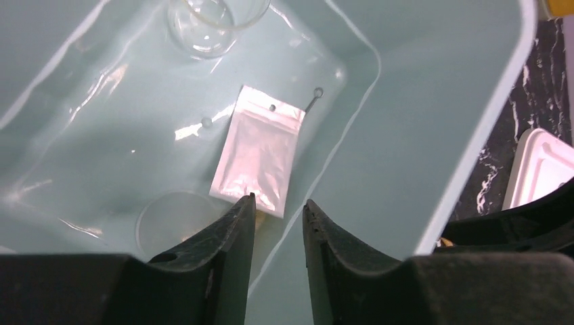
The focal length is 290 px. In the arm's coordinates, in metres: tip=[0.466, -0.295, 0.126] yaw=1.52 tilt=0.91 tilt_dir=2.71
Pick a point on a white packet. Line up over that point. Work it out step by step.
White packet: pixel (256, 162)
Spot straight below the gripper: (237, 184)
Offset right in the picture ~ 0.016 m
Offset up in the picture ~ 0.016 m
Picture right, in the arm's axes = (cos(yaw), sin(yaw)) = (cos(1.52), sin(1.52)) = (0.051, 0.999)
Picture up, in the arm's axes = (-sin(yaw), cos(yaw)) = (-0.999, 0.051)
Move = offset right * picture right + offset up * picture up = 0.016 * (0.051, 0.999) + 0.016 * (-0.999, 0.051) = (-0.015, 0.017) m
New position = tip + move = (0.466, -0.295) + (-0.015, 0.017) = (0.451, -0.278) m
Length of the move = sqrt((-0.015)**2 + 0.017**2) = 0.023 m
Lined up to begin with (within 0.02 m)? 0.023 >= 0.02, so no
